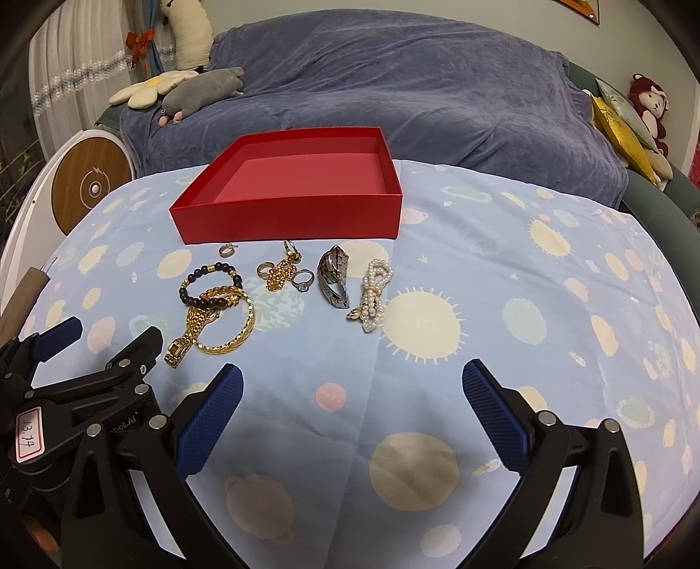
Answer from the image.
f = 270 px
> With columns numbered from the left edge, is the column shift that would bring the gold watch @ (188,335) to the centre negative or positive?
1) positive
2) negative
1
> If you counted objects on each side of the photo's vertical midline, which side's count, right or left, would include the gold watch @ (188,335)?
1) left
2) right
1
